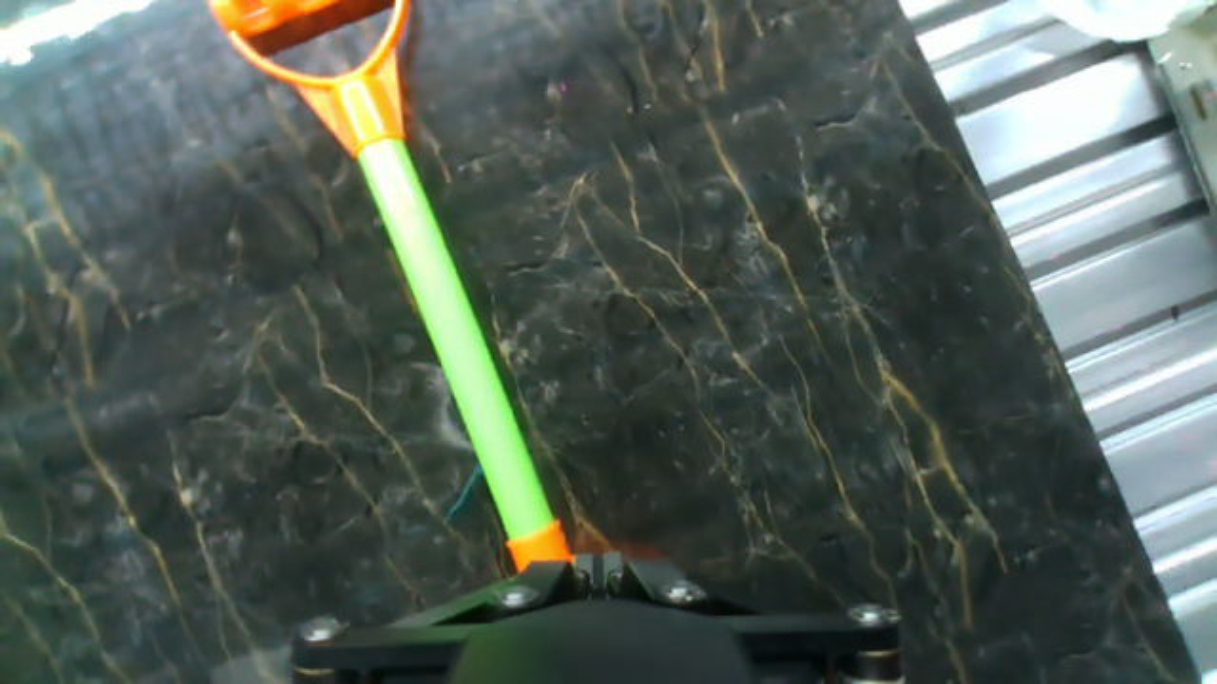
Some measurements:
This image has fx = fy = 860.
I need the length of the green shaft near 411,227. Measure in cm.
approx. 16.6 cm
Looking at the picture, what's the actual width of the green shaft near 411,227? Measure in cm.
approx. 1.9 cm
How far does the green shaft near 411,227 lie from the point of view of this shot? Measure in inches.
approx. 13.4 in
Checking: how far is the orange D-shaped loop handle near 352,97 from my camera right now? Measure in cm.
approx. 34.3 cm
